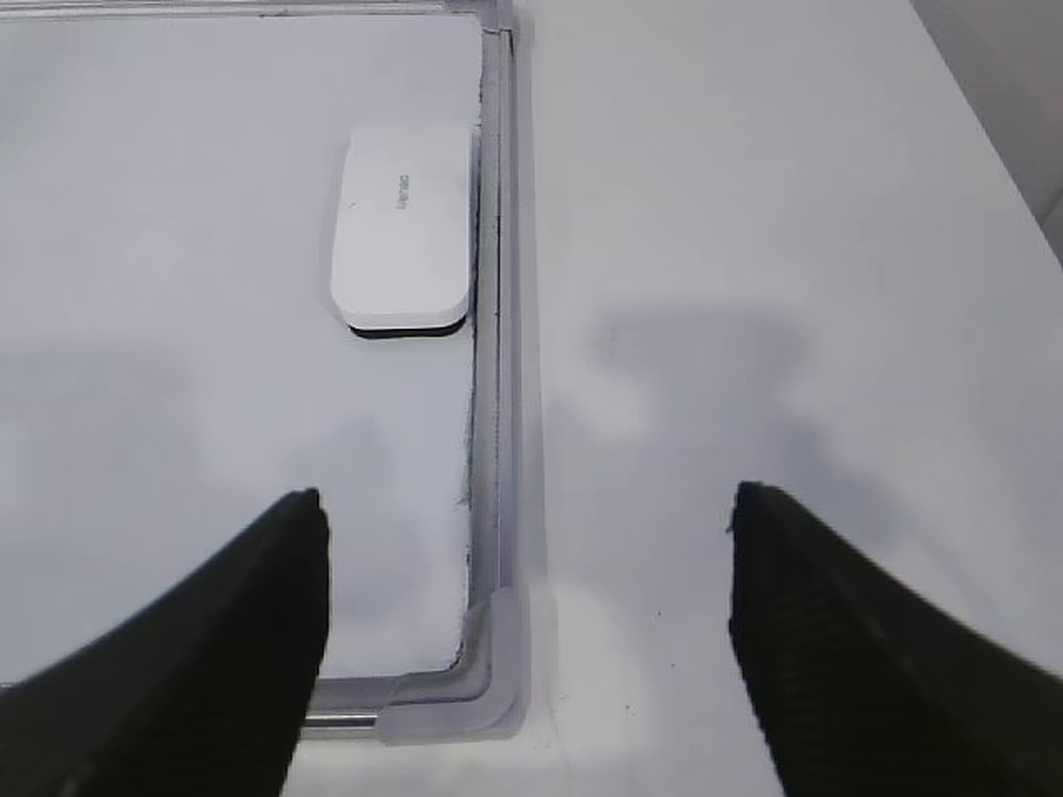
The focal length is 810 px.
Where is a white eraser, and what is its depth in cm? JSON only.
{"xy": [404, 223], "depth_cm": 39.0}
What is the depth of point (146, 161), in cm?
45.0
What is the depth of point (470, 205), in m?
0.41
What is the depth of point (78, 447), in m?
0.34
